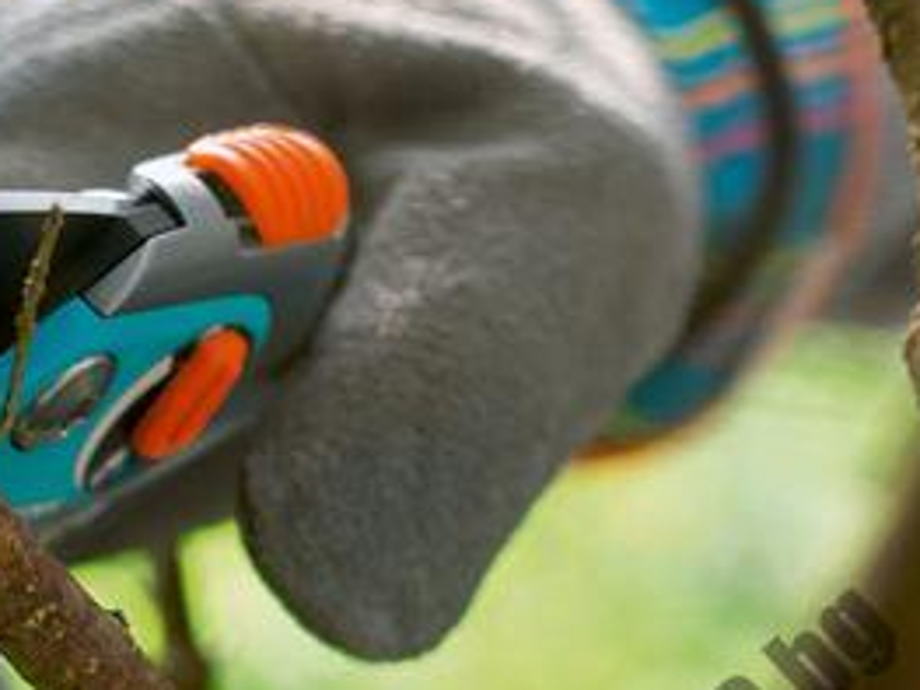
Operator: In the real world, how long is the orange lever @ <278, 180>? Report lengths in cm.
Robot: 2.5 centimeters.
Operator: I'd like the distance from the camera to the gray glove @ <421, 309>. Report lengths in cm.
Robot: 69.8 centimeters.
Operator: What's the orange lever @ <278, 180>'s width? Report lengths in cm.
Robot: 1.7 centimeters.
